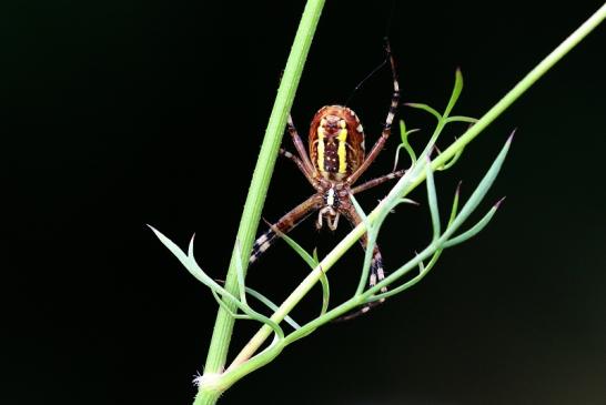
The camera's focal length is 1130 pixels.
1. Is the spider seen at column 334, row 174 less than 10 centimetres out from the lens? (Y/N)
N.
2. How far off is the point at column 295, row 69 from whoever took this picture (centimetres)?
About 10.9 centimetres.
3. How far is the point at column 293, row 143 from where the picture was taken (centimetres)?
Somewhere near 16.0 centimetres.
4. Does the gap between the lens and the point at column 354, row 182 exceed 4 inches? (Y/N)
Y.
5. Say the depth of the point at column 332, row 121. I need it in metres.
Around 0.149 metres.
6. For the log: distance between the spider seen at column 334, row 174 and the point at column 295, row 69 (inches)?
They're about 2.0 inches apart.
